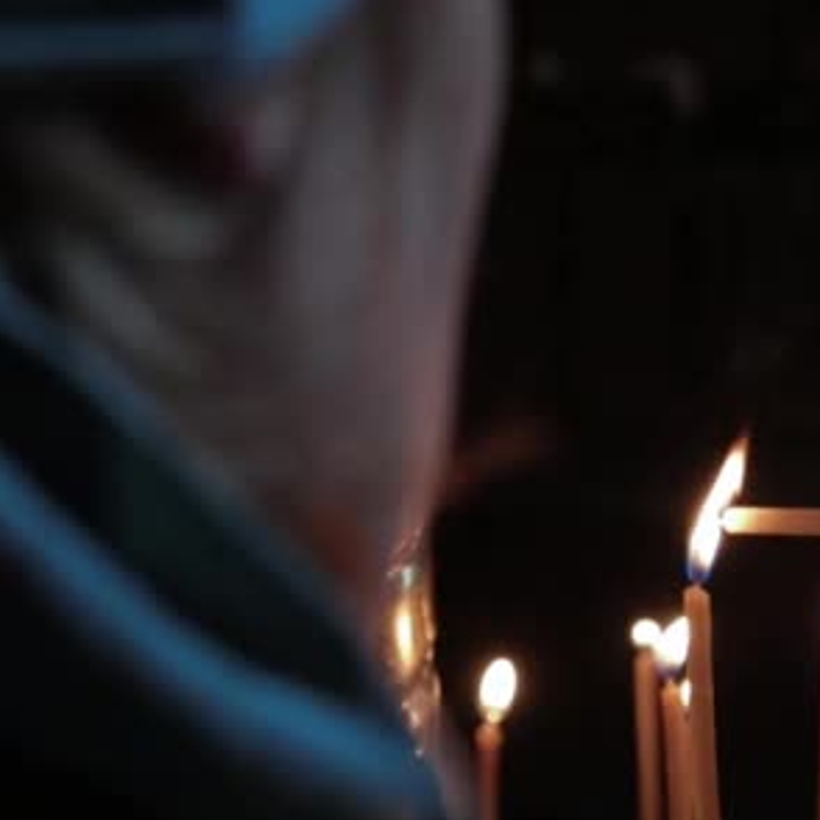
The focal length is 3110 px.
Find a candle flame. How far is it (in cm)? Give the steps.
Location: (715, 514)
Opposite edges: (693, 581), (743, 439)
Apparent size = √((743 − 693)² + (581 − 439)²) = 151 px
Real size ≈ 3.4 cm
Distance from the camera = focal length × real size / apparent size = 3110 × 3.4 / 151 = 70.0 cm
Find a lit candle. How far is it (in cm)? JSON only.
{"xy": [489, 751], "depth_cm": 80.0}
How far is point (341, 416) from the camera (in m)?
0.489
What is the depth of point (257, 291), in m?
0.473
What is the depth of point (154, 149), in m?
0.453
